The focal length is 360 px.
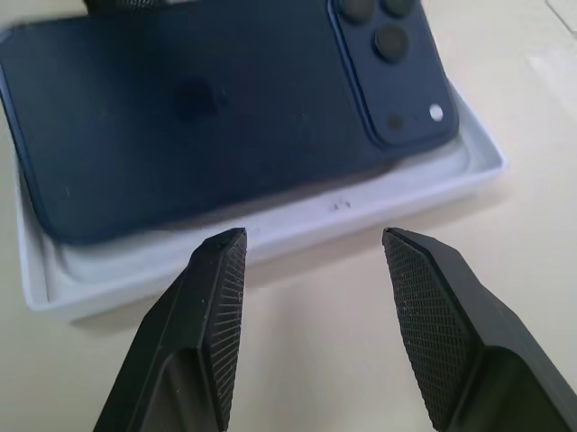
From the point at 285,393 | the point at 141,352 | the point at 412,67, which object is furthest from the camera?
the point at 412,67

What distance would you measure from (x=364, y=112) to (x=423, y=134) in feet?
0.095

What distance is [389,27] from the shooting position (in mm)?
156

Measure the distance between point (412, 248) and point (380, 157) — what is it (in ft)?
0.257

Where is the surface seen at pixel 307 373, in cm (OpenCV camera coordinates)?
(0.8, 5.5, 12.4)

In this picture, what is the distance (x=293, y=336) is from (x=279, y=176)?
6.1 centimetres

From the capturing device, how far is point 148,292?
0.426 feet

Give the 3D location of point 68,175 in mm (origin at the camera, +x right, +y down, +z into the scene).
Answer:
(-79, -15, 129)

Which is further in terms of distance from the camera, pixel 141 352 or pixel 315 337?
pixel 315 337

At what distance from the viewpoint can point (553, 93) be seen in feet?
0.656

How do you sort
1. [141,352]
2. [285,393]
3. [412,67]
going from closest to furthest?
[141,352] → [285,393] → [412,67]

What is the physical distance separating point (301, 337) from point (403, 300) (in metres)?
0.053

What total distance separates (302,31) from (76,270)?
130 millimetres

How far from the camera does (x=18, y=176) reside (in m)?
0.132

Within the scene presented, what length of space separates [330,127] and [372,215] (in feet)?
0.134

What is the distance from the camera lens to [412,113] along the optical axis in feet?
0.514

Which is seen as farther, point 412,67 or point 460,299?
point 412,67

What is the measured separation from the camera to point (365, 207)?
150 mm

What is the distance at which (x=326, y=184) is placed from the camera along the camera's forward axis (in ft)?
0.512

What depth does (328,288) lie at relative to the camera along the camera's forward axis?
0.138 metres

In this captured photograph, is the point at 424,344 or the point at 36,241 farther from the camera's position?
the point at 36,241

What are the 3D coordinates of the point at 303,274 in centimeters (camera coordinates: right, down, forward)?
(0.7, 2.3, 14.0)

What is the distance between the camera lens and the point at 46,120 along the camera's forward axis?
5.06 inches
